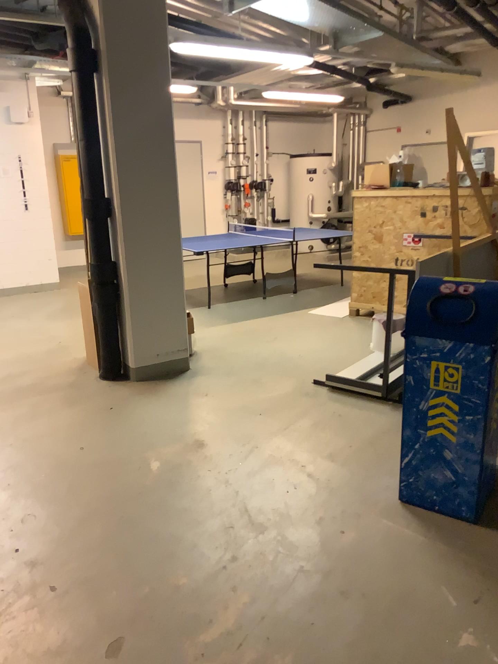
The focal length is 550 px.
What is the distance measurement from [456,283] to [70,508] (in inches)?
82.8

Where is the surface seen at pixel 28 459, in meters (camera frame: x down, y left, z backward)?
(0.78, 1.27, -3.19)

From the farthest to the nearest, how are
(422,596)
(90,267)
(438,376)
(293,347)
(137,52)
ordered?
(293,347) > (90,267) > (137,52) > (438,376) > (422,596)

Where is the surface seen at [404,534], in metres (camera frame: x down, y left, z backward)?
(0.92, -0.69, -2.41)

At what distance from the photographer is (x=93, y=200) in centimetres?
409

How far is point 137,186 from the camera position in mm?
4055

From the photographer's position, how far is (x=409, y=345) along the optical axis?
2486 millimetres

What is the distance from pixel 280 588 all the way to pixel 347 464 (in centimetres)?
101

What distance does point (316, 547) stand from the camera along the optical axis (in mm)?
2346

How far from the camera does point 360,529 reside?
2.45 metres

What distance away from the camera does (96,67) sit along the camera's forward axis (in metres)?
3.86

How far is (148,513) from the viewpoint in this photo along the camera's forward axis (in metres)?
2.62

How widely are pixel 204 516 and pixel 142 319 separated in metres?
2.05

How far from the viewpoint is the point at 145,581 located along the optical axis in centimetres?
218

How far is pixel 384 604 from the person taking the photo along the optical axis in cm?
203

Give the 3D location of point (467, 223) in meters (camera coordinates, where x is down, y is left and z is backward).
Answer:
(-0.73, -1.57, -3.94)

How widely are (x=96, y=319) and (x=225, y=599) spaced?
107 inches

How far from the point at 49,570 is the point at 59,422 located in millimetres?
1490

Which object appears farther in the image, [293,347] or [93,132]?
[293,347]

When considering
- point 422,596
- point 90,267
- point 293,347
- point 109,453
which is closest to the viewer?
point 422,596

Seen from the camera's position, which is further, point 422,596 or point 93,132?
point 93,132

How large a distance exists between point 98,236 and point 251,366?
159 centimetres

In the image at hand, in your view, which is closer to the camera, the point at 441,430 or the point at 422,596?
the point at 422,596
